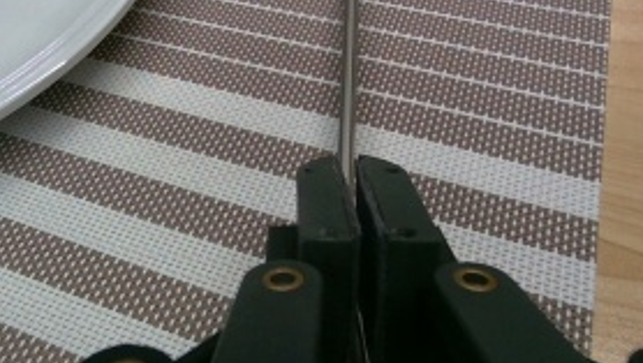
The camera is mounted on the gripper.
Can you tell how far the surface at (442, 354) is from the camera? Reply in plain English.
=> Looks like 0.073 m.
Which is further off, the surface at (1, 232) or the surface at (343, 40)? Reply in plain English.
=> The surface at (343, 40), I'd say.
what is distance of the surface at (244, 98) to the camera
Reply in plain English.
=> Around 0.145 m.
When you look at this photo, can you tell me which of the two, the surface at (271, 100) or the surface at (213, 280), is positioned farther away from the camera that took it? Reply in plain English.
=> The farther one is the surface at (271, 100).
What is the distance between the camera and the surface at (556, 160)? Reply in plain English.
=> Somewhere near 0.131 m.
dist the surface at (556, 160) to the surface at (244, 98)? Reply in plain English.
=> Roughly 0.086 m in a straight line.
